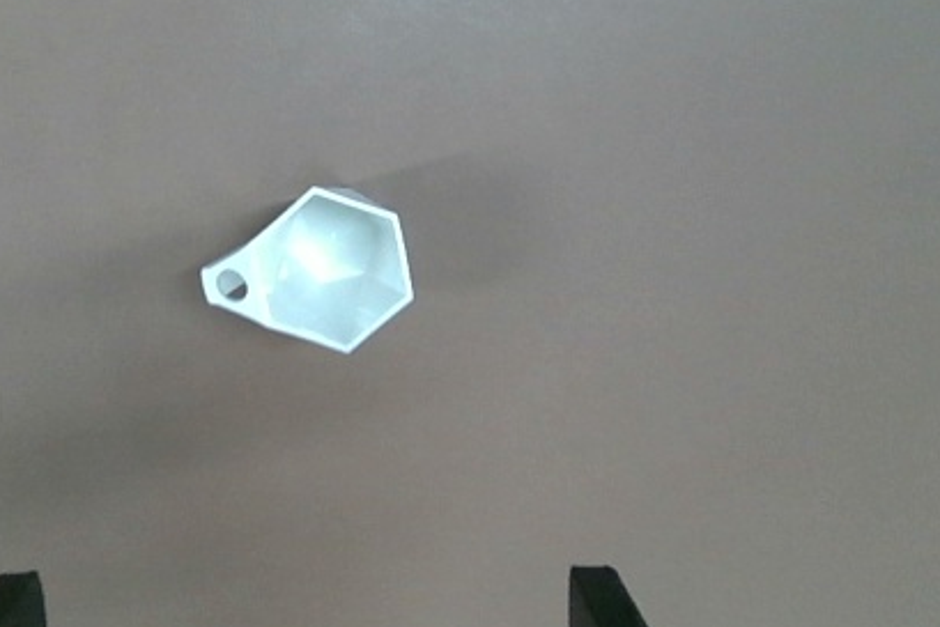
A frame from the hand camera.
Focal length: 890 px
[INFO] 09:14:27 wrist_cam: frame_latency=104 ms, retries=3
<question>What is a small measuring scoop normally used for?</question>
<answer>Measuring out powder or other ingredients.</answer>
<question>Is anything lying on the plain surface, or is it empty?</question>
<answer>A small white hexagonal scoop is on it.</answer>
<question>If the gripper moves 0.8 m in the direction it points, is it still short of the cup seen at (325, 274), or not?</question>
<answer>No</answer>
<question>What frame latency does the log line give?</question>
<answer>104 ms</answer>
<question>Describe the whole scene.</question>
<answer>A small, pale hexagonal cup with a short tab that has a round hole in it sits on a plain grey-brown surface. Soft shadows fall around it. Two dark gripper tips poke in along the bottom edge of the picture.</answer>
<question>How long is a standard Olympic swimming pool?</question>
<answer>50 metres</answer>
